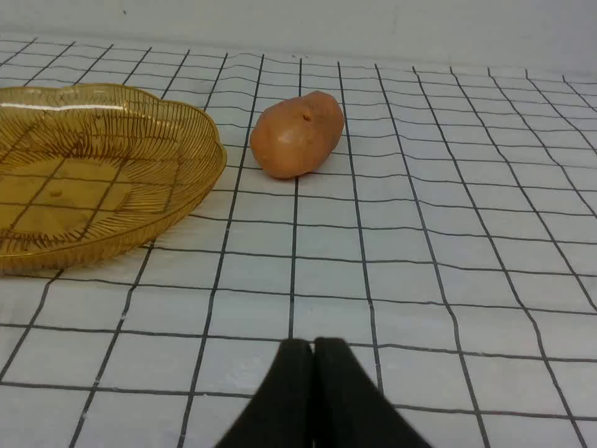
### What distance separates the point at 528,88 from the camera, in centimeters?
69.3 centimeters.

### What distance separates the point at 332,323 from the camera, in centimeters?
32.9 centimeters.

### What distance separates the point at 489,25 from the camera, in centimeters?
71.1 centimeters.

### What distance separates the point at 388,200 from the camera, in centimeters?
45.0 centimeters.

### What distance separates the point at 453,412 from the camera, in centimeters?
28.3 centimeters.

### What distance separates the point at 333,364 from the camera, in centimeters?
10.1 centimeters.

